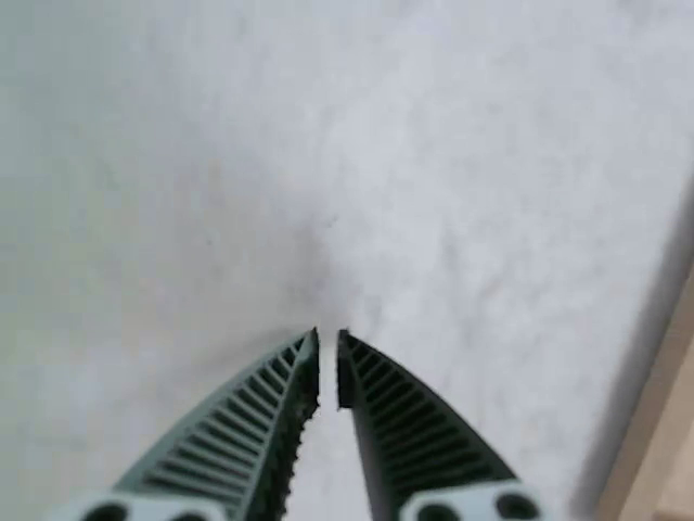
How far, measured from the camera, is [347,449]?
12.9cm

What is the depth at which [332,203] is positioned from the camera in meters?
0.114

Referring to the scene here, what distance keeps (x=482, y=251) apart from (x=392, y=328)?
28 millimetres

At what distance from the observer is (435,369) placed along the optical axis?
0.124 metres

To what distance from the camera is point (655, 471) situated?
12.2 cm

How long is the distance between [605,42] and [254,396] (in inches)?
4.18

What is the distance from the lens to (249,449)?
0.089 metres

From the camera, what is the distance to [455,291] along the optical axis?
0.391ft

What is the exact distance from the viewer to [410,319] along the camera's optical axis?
4.76 inches

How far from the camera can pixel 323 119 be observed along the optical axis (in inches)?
4.32

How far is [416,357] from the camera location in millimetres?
123

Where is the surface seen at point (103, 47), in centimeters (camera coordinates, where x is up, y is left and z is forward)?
(4.5, 5.0, 10.7)

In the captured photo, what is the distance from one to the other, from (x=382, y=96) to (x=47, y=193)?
0.079 meters

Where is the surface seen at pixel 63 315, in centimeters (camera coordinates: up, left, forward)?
(-1.5, 6.6, 11.9)

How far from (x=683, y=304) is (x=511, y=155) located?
5.6 centimetres

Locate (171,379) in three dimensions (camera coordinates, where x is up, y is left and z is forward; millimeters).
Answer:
(-31, 41, 123)

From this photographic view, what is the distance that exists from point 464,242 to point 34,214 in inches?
3.94

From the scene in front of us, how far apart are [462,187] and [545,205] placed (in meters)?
0.020
